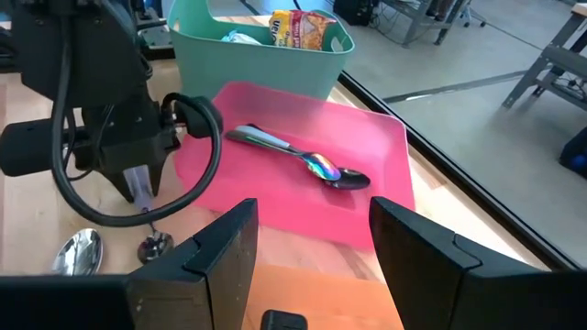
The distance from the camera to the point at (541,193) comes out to 1.9 metres.
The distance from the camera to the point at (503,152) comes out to 2.1 metres.
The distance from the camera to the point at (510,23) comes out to 4.0 metres.
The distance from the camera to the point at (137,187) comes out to 0.3 metres.
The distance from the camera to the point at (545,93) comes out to 2.9 metres.
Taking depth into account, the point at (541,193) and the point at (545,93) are 1.7 metres apart.
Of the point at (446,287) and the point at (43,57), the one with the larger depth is the point at (43,57).
